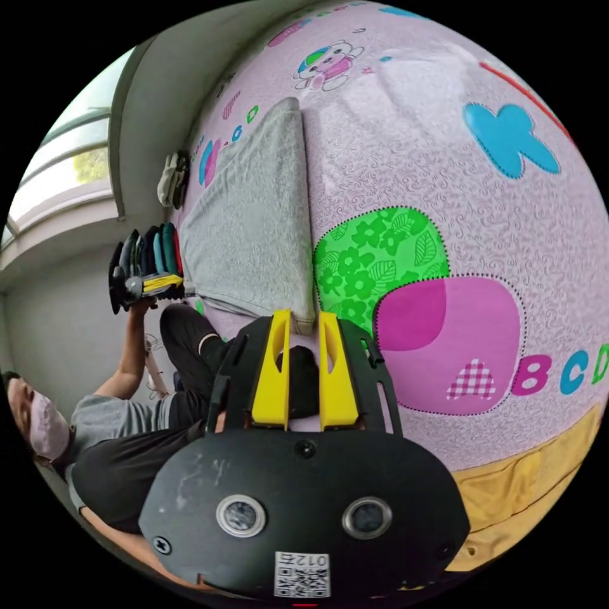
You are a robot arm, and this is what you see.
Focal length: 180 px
farther from lens, the surface at [151, 346] or the surface at [405, 380]:
the surface at [151, 346]
depth to the surface at [236, 375]:
2.9 in
range to the surface at [424, 304]:
5.3 in
the surface at [405, 323] distance from viewpoint:
5.9 in
